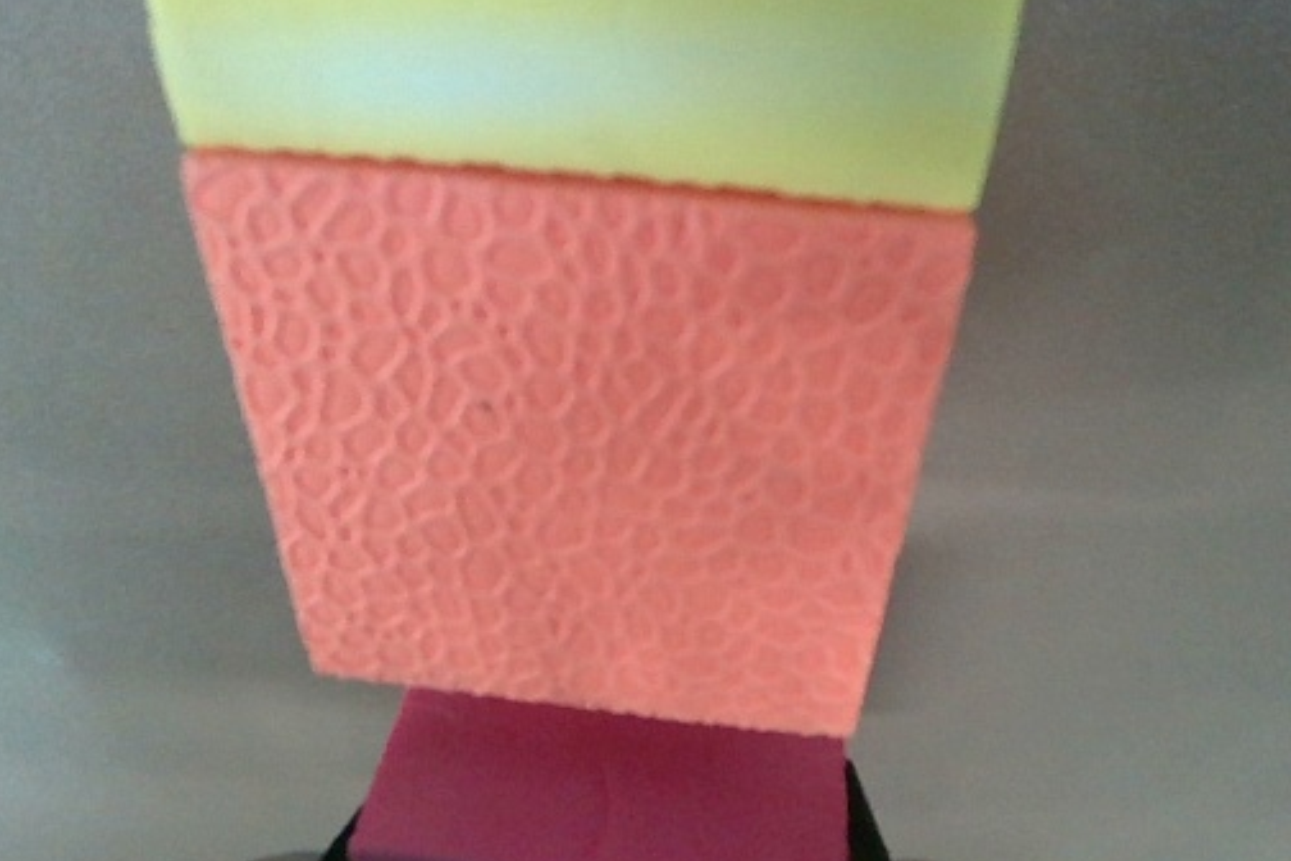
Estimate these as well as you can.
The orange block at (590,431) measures 6.4 centimetres across.
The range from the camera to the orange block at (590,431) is 9.3 centimetres.
